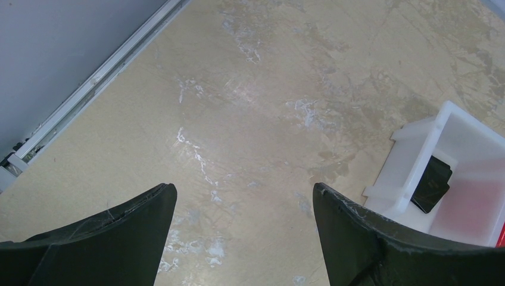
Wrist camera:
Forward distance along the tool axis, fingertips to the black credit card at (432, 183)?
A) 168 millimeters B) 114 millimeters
B
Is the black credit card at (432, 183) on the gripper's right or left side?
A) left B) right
B
